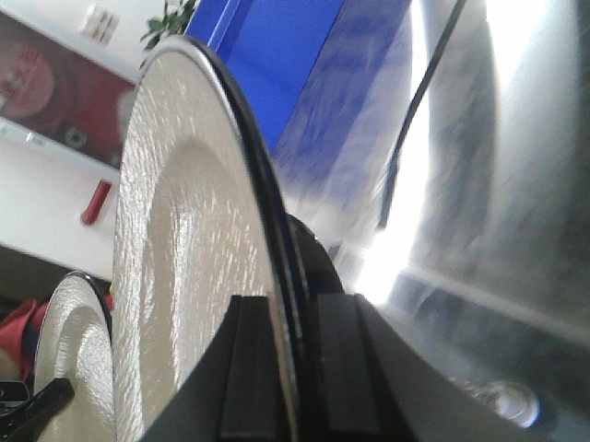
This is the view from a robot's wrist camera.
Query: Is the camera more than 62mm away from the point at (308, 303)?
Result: Yes
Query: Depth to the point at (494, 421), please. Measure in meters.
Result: It's 0.063m away.
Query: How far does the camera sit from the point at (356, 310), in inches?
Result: Maybe 3.7in.
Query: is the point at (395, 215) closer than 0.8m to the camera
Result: Yes
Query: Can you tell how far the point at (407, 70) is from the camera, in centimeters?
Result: The depth is 48.6cm.
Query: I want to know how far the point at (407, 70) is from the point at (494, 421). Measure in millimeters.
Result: It comes to 467mm.
